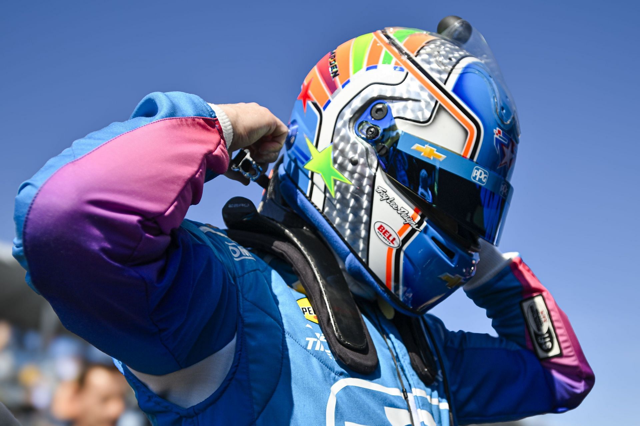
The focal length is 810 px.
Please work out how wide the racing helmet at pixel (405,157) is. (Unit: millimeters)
253 millimeters
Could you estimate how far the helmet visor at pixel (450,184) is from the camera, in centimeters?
88.2 centimeters
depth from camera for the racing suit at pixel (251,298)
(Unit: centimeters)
76.7 centimeters
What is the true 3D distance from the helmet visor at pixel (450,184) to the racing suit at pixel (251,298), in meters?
0.261 meters
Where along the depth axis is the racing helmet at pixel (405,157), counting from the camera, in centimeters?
88.4 centimeters
